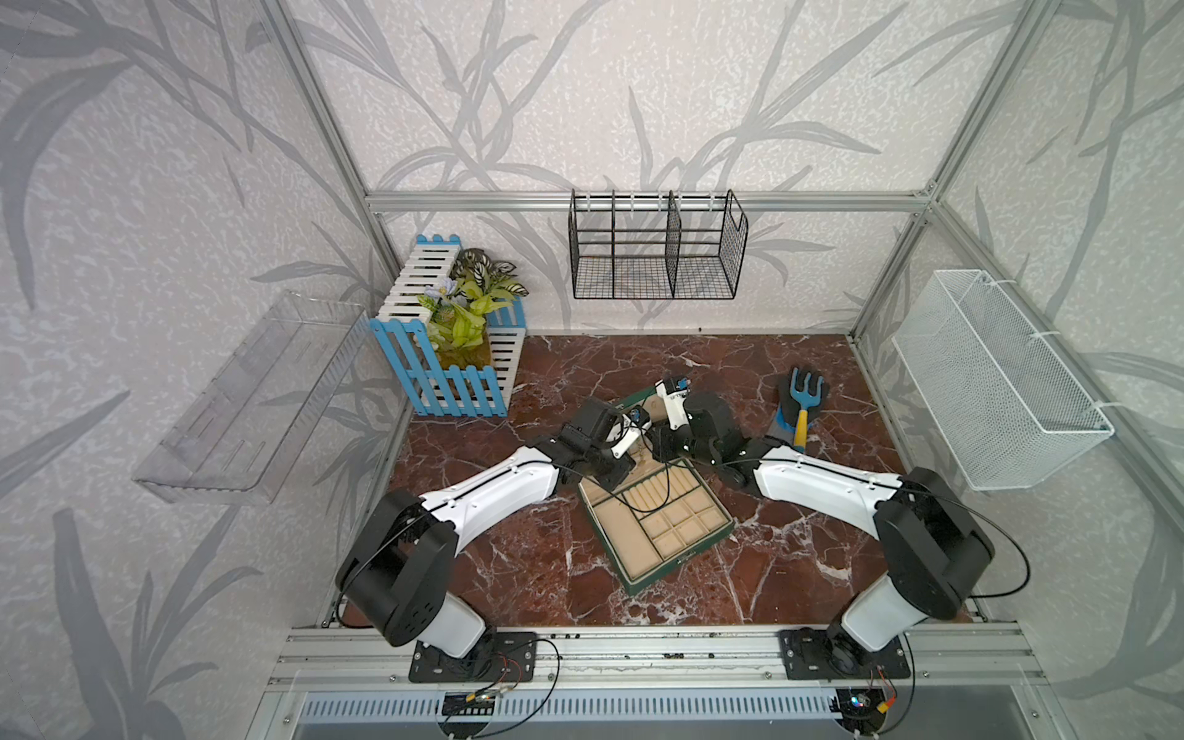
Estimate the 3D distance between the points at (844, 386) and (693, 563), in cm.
59.6
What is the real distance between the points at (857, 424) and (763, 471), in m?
0.56
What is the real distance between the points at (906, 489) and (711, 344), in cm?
74.8
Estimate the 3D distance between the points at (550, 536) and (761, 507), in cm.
42.6
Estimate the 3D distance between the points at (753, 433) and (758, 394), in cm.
11.4
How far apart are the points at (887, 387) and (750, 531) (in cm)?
58.0
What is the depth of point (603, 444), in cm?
75.0
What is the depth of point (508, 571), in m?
0.84
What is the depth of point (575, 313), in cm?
123.1
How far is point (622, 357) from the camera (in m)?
1.18
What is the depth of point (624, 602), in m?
0.81
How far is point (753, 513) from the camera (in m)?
0.91
